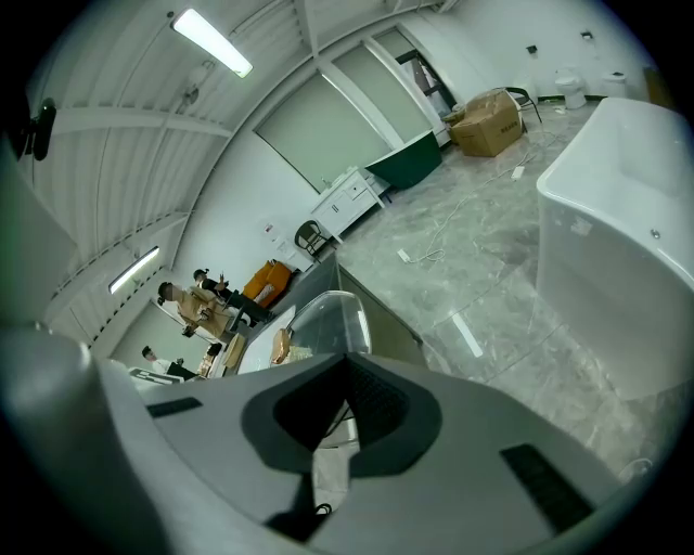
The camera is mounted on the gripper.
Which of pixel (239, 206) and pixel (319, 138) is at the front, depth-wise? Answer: pixel (319, 138)
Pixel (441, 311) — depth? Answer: 0.91m
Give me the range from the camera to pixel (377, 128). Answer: 2.29m
